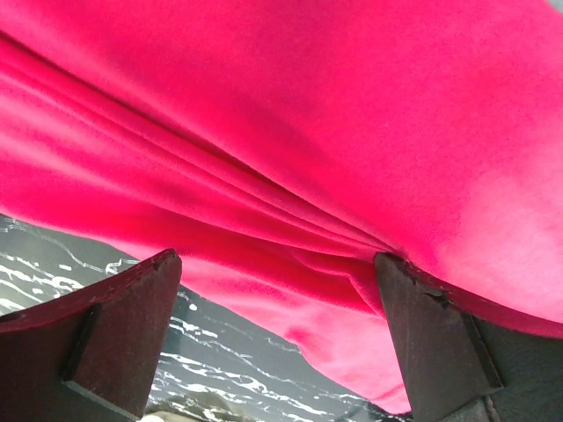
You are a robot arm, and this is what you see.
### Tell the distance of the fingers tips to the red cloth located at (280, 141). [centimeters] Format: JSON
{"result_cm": 5}

